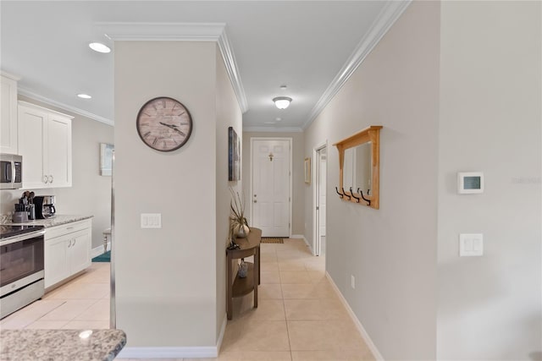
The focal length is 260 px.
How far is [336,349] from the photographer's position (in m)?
2.14

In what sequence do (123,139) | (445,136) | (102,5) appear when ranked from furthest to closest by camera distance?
(123,139)
(102,5)
(445,136)

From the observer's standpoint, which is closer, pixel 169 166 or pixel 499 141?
pixel 499 141

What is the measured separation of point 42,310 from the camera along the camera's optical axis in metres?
2.81

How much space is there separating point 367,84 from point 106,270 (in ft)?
14.3

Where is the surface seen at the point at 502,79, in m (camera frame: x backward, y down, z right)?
(-1.32, -0.51, 1.17)

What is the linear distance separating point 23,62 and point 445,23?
11.5ft

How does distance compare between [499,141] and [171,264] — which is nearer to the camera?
[499,141]

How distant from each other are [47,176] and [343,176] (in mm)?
3849

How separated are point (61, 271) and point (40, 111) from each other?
2071 millimetres

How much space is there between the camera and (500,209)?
1.34 meters

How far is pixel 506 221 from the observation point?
1.34 metres

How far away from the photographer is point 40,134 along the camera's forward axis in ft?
11.1

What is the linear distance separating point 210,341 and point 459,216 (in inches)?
75.6

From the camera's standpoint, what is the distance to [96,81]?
301 centimetres

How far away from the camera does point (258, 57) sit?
2436mm

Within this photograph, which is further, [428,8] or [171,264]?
[171,264]

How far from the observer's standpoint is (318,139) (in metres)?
4.29

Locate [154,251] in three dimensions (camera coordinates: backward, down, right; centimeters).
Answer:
(-203, 55, -90)

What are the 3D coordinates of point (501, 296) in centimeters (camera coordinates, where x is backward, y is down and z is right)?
(-135, 60, 119)

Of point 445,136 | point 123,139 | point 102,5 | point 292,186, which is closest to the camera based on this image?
point 445,136

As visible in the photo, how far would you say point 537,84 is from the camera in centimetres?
132

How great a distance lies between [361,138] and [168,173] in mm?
1644
